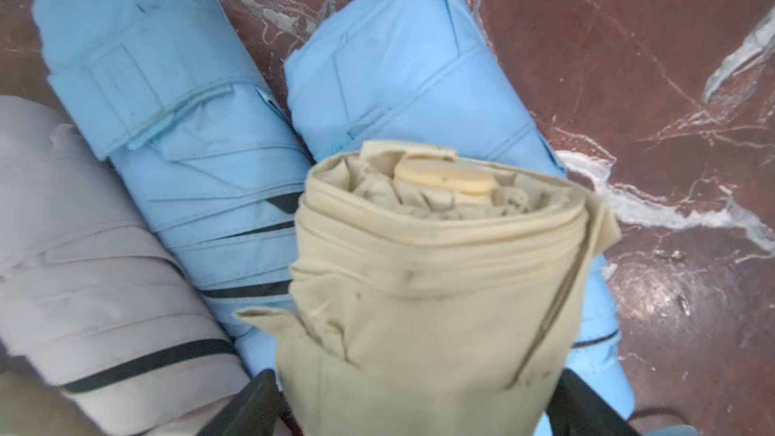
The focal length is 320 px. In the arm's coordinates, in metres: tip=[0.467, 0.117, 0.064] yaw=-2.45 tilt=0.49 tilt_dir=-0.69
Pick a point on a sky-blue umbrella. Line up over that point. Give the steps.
Sky-blue umbrella: at (178, 118)
Spot straight below the gripper: (416, 385)
Error right in the picture ≈ -0.079 m
Error up in the picture ≈ 0.075 m
Picture right, in the arm's axes = (cos(yaw), sin(yaw)) = (cos(-2.45), sin(-2.45)) = (-0.770, -0.638)
Picture up, in the arm's axes = (-sin(yaw), cos(yaw)) = (0.638, -0.770)
Move = error right * picture right + error up * picture up = -0.079 * (-0.770, -0.638) + 0.075 * (0.638, -0.770) = (0.109, -0.007) m
Target = tip + move = (0.467, 0.117) + (0.109, -0.007) = (0.576, 0.110) m
Distance to move = sqrt(0.109^2 + (-0.007)^2) = 0.109 m
Lined up already (within 0.02 m)? 0.109 >= 0.02, so no
